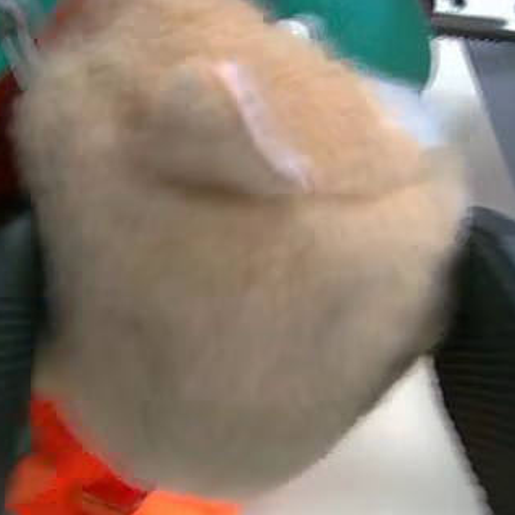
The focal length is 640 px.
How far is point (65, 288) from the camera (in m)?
0.08
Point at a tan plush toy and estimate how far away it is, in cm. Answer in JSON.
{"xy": [220, 297], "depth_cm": 6.9}
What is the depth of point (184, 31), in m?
0.07
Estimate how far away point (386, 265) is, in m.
0.07
